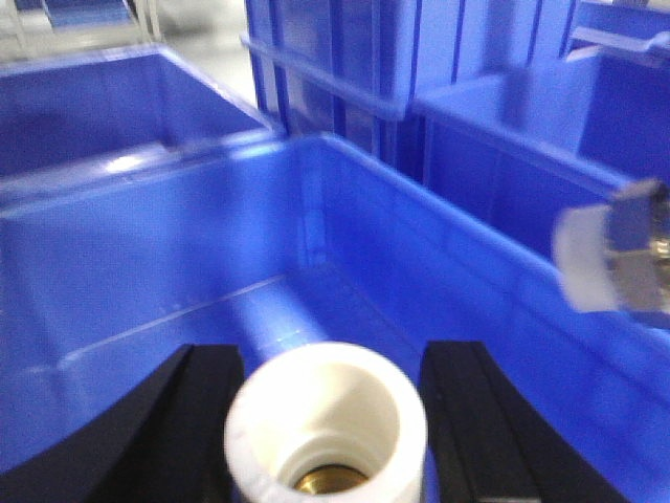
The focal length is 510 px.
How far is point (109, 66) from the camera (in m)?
0.817
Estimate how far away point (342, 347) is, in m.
0.109
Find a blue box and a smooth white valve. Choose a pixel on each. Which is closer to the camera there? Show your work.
Blue box: at (268, 248), depth ≈ 55.1 cm
Smooth white valve: at (327, 421), depth ≈ 10.8 cm
Depths: 10.8 < 55.1
Closer to the camera: smooth white valve
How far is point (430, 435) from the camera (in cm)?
9.4
